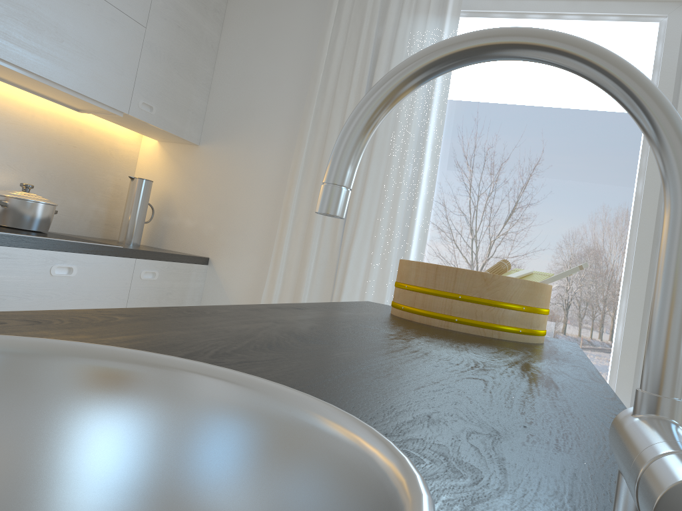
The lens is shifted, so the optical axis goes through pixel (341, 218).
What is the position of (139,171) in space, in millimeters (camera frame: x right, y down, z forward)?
(-1159, -271, 3391)

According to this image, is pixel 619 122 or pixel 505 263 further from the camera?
pixel 619 122

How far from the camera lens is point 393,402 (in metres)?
0.49

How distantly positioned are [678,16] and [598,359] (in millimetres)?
1568

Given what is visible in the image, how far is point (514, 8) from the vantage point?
113 inches

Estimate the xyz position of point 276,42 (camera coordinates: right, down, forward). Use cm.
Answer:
(-35, -95, 321)

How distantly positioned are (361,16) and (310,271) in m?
1.31

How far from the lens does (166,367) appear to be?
479 mm

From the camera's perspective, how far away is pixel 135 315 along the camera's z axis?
0.71 meters

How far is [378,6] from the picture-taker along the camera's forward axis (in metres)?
2.97

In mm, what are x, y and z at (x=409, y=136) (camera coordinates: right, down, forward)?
(325, -392, 2802)

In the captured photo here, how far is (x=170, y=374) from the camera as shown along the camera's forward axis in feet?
1.56

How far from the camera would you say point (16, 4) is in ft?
6.90

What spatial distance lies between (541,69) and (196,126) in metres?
1.81

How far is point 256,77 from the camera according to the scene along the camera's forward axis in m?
3.22

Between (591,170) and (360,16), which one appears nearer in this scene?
(591,170)

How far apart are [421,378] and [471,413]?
0.41 ft

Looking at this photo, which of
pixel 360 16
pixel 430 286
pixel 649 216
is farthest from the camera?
pixel 360 16

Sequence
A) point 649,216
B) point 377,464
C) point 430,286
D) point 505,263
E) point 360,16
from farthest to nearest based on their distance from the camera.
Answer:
point 360,16 > point 649,216 > point 505,263 > point 430,286 > point 377,464

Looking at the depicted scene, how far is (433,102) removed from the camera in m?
2.81

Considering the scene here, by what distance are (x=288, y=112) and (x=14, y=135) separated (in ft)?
4.24

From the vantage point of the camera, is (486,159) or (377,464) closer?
(377,464)

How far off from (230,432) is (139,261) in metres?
2.33
